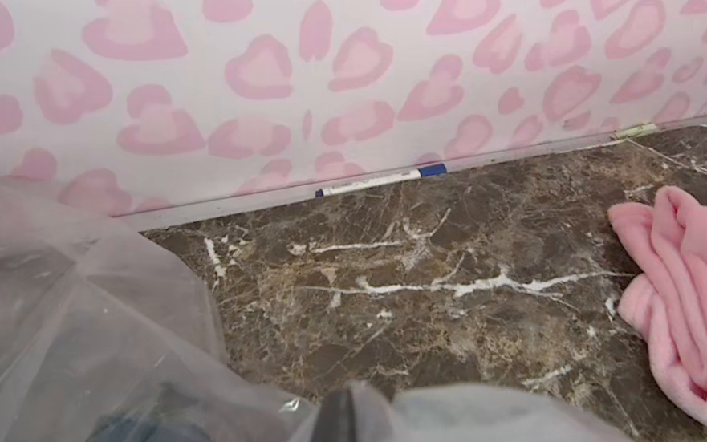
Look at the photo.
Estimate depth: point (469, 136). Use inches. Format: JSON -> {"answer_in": 23.3}
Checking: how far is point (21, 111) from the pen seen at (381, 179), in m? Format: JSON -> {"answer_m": 0.320}
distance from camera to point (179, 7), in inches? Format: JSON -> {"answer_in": 14.7}
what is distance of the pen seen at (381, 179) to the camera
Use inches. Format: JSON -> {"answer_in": 21.8}
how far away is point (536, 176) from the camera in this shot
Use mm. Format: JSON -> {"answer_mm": 584}
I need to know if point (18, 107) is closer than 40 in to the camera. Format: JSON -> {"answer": true}
